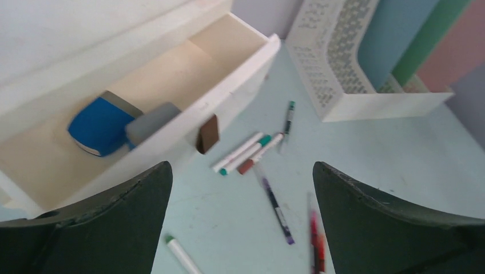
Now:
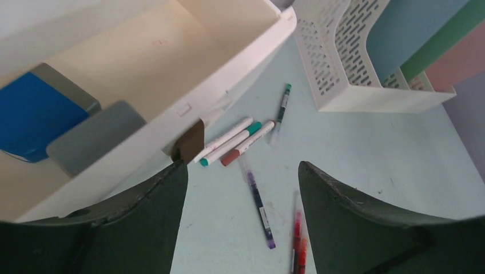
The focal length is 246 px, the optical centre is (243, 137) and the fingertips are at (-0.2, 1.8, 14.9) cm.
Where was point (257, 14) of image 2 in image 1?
[249, 43]
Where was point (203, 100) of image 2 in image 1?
[215, 99]
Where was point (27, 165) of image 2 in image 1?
[98, 159]
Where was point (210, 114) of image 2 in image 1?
[222, 114]
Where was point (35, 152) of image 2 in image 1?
[105, 147]
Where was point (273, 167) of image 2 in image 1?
[285, 173]
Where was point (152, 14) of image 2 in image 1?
[173, 52]
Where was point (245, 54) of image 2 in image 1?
[242, 68]
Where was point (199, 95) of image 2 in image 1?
[212, 95]
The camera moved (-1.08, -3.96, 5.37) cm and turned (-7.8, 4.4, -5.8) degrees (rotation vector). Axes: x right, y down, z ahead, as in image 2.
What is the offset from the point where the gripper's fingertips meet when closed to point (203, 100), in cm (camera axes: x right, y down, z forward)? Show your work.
In image 1: (215, 99)
Lens distortion: small
Without the rotation = (215, 99) rotated by (7.8, -4.4, 5.8) degrees = (200, 59)
Parallax in y = 59 - 100 = -41 px
Pixels from centre = 59 - 137 = -78 px
Depth = (focal length × move down - pixels from centre × move ahead) / parallax = (246 × (-3.96) - (-78) × 5.37) / (-41) = (-974.16 - (-418.86)) / (-41) = -555.3 / (-41) = 13.5 cm
Right of the camera = (x - centre x) × depth / focal length = (203 - 243) × 13.5 / 246 = -2.2 cm
Down from the camera = (y - centre y) × depth / focal length = (100 - 137) × 13.5 / 246 = -2.0 cm
Offset = (right, down, depth) - fingertips = (-2.2, -2.0, 13.5) - (-0.2, 1.8, 14.9) = (-2.0, -3.8, -1.4) cm
Between the fingers? no
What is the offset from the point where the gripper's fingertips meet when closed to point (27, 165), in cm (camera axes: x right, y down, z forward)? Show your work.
In image 1: (98, 159)
Lens distortion: small
Without the rotation = (98, 159) rotated by (7.8, -4.4, 5.8) degrees = (71, 109)
Parallax in y = 109 - 165 = -56 px
Pixels from centre = 109 - 137 = -28 px
Depth = (focal length × move down - pixels from centre × move ahead) / parallax = (246 × (-3.96) - (-28) × 5.37) / (-56) = (-974.16 - (-150.36)) / (-56) = -823.8 / (-56) = 14.7 cm
Right of the camera ≈ -13.1 cm
Down from the camera ≈ 1.7 cm
Offset = (right, down, depth) - fingertips = (-13.1, 1.7, 14.7) - (-0.2, 1.8, 14.9) = (-12.9, -0.1, -0.2) cm
Between the fingers? no
